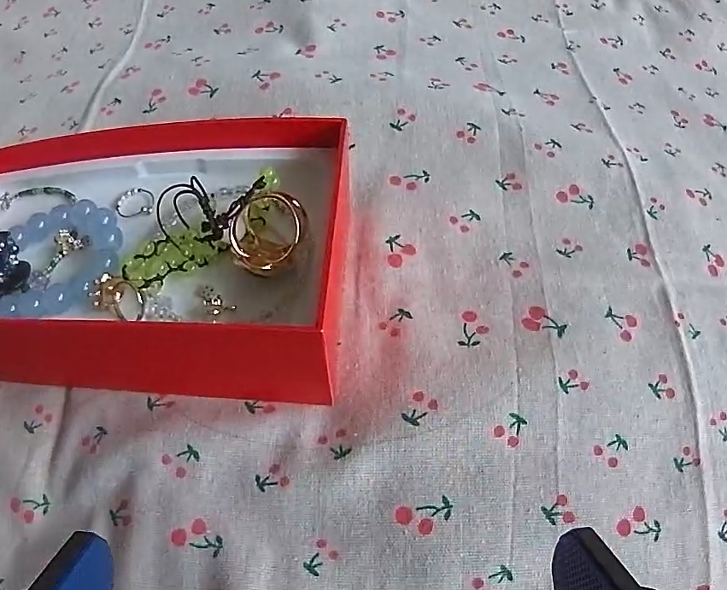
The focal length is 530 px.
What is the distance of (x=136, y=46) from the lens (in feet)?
1.032

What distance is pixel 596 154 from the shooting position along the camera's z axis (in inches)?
9.71

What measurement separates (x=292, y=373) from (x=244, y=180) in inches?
3.20

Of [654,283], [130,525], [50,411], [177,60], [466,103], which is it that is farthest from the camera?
[177,60]

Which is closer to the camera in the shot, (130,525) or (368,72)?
(130,525)

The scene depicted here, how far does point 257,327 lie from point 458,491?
86mm

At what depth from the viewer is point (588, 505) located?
0.159m

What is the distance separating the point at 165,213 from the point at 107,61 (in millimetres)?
200

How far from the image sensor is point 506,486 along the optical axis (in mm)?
165

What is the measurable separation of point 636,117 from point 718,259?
104 mm

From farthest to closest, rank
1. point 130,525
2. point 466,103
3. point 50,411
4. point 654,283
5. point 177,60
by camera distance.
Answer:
point 177,60, point 466,103, point 654,283, point 50,411, point 130,525

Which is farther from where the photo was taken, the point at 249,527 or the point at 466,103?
the point at 466,103

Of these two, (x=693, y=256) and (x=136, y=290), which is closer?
(x=136, y=290)

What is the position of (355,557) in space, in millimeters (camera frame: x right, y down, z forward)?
(-2, 85, 155)

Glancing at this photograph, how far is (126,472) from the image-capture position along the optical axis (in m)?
0.171

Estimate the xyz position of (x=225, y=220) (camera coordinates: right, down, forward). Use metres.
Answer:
(-0.044, -0.025, 0.165)

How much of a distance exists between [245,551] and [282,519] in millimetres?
17

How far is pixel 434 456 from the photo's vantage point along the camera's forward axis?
6.73 inches

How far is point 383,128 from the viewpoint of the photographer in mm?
255

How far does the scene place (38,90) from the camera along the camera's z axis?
295mm

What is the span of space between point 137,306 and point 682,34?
1.339 feet

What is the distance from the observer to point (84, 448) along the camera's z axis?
0.580 ft

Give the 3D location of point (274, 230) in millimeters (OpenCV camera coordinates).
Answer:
(-30, -22, 175)
